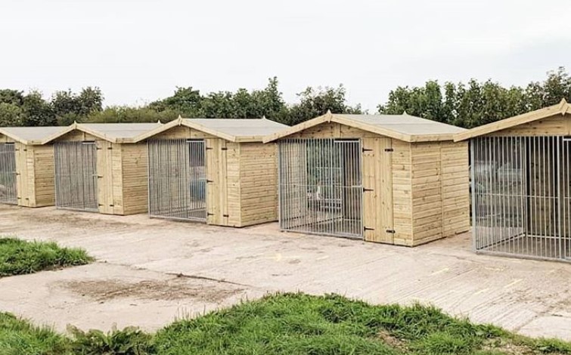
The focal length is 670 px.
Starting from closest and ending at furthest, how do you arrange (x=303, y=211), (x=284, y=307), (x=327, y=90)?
(x=284, y=307) → (x=303, y=211) → (x=327, y=90)

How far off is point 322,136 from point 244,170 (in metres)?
2.52

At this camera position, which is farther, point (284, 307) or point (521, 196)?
point (521, 196)

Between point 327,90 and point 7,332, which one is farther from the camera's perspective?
point 327,90

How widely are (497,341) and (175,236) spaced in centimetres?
939

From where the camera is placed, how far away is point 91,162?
65.9 feet

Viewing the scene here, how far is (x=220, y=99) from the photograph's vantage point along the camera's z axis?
34.6m

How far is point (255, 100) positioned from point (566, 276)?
24.8m

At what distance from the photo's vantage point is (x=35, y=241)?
13578 mm

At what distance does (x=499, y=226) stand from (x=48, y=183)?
50.2ft

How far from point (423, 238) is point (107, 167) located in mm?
10069

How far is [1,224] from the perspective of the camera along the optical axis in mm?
17922

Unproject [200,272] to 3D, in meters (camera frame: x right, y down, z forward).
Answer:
(-1.42, 1.57, 11.16)

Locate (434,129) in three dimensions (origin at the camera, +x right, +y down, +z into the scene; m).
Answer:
(3.18, -1.03, 14.38)

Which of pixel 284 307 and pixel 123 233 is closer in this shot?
pixel 284 307

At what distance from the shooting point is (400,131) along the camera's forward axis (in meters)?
13.1

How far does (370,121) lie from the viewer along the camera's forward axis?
14.0 metres

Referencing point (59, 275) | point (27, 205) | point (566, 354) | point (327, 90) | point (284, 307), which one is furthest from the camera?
point (327, 90)

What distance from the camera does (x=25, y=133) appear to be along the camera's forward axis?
22484 mm

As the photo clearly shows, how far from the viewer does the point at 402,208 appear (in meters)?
13.1

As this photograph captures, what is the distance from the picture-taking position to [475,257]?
11844 millimetres

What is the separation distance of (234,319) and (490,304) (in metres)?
3.36

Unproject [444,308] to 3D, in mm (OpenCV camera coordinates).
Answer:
(2001, 1653, 8484)
